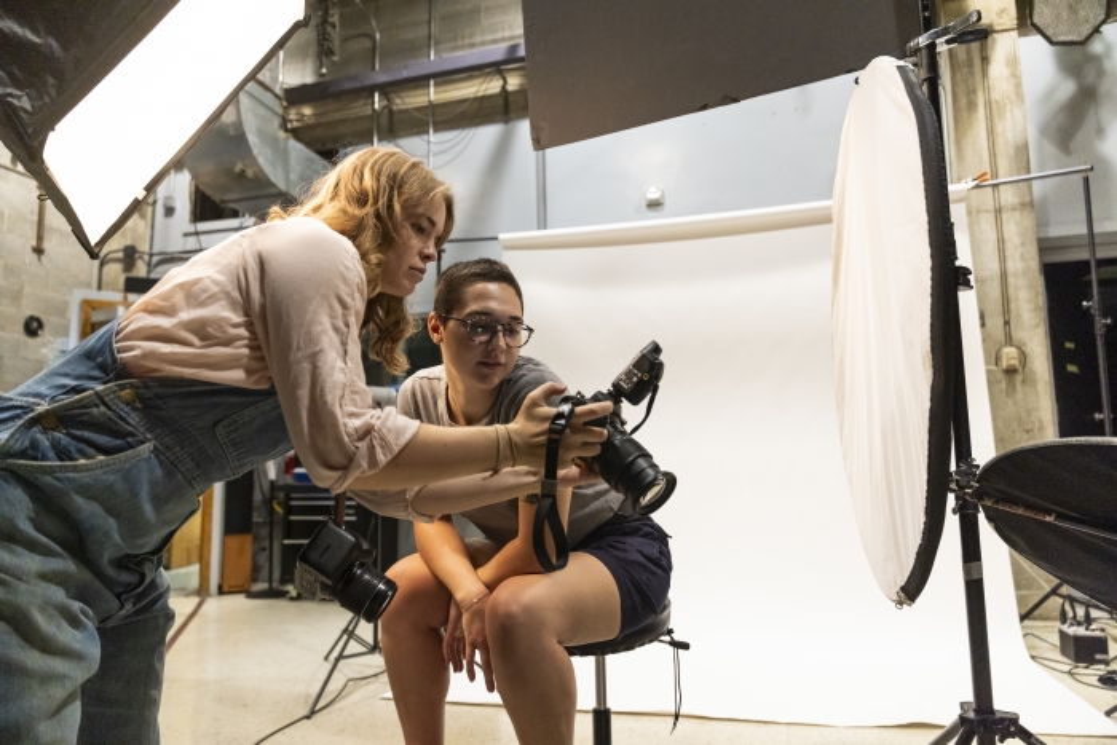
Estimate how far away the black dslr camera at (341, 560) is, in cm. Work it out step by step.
Edges: (314, 532), (387, 607)
True size: about 16.5 cm
Apparent size = sqrt((387 - 314)^2 + (607 - 532)^2) = 105 px
Focal length: about 670 px
Distance = focal length * true size / apparent size = 670 * 16.5 / 105 = 105.3 cm
